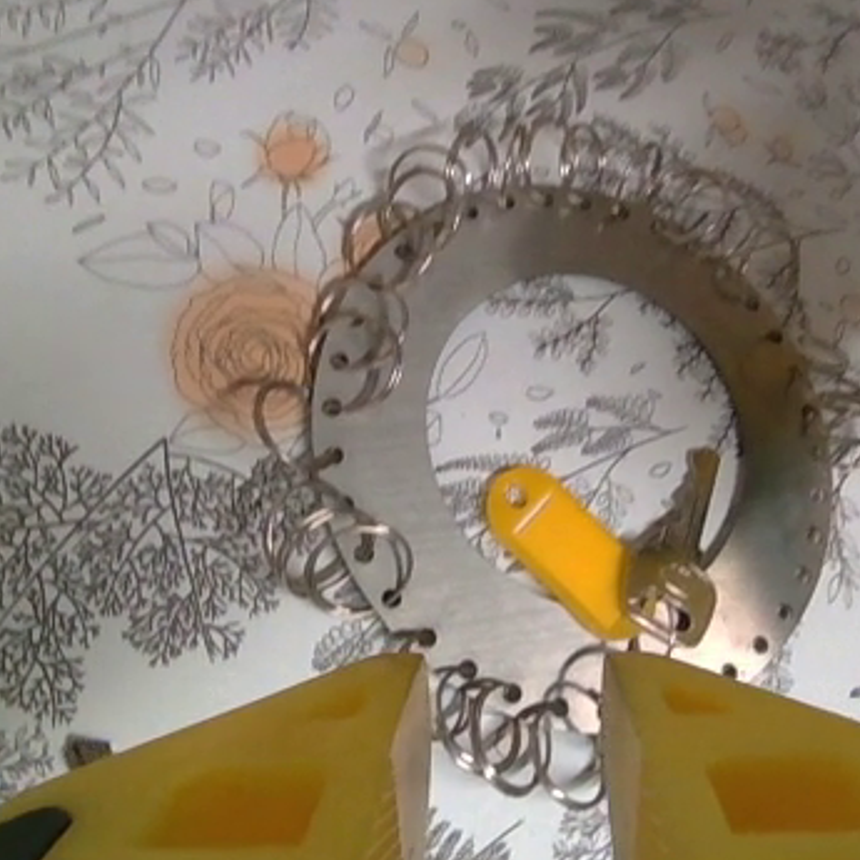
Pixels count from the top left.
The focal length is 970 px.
### Would you say my fingertips are to the left of the small silvery key at pixel (x=684, y=544)? Write 1 for yes and 0 for no.
1

### Would moving the gripper ahead by 7.9 cm leave its fingertips short of the small silvery key at pixel (x=684, y=544)? Write 1 for yes and 0 for no.
1

### In a straight line, is the yellow tag at pixel (x=562, y=537) more than 30 cm from where the gripper's fingertips are? Write 1 for yes and 0 for no.
0

